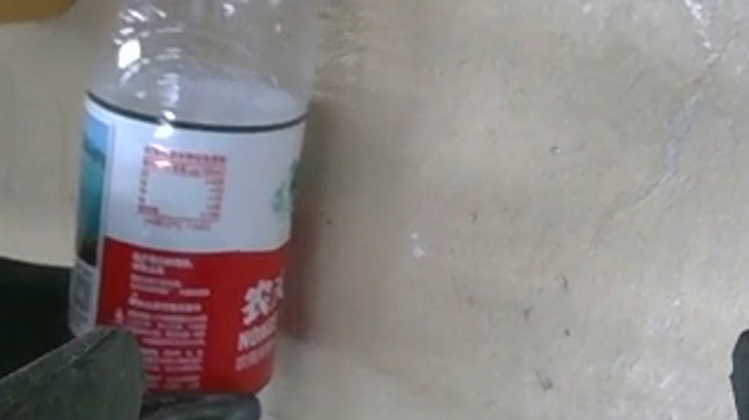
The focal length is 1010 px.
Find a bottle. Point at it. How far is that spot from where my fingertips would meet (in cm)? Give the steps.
Where the fingertips would meet: pixel (435, 345), depth ≈ 15.0 cm
Bottle: pixel (197, 101), depth ≈ 27.1 cm
Ahead = object depth − fingertip depth = 27.1 − 15.0 = 12.1 cm
Right of the fingertips ≈ -6.5 cm
Down from the fingertips ≈ -5.2 cm
Total distance = √(ahead² + right² + down²) = √(12.1² + (-6.5)² + (-5.2)²) = 14.7 cm
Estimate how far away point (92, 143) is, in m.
0.278
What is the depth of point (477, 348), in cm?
29.8
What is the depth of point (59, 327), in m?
0.309
